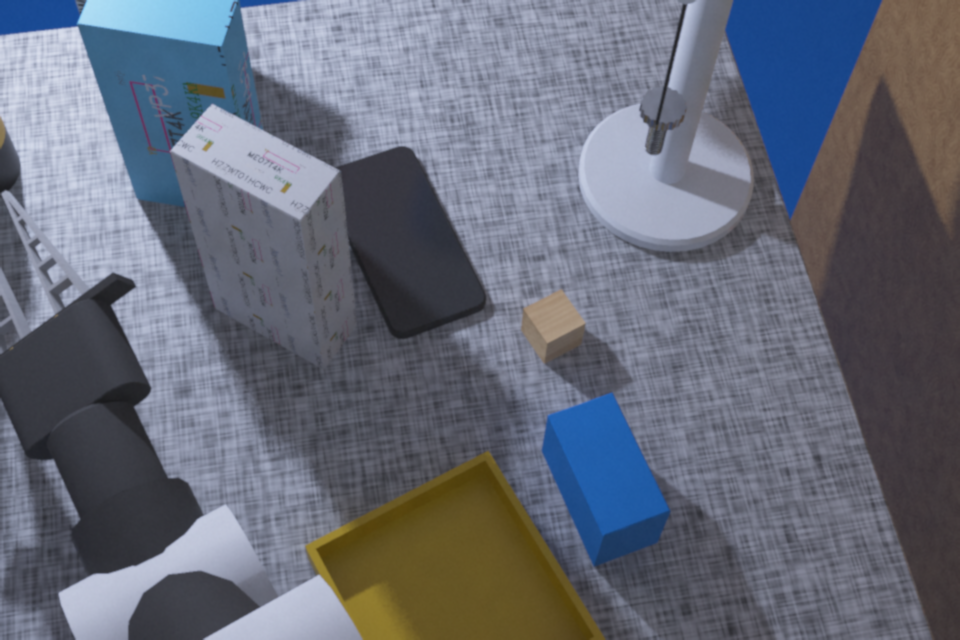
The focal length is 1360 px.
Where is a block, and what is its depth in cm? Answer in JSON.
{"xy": [552, 326], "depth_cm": 88.3}
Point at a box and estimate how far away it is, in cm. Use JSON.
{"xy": [166, 78], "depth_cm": 82.7}
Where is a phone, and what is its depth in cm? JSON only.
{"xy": [407, 244], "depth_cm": 93.6}
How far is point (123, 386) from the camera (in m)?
0.756
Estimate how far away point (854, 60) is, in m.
2.180
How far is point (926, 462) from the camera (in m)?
1.241
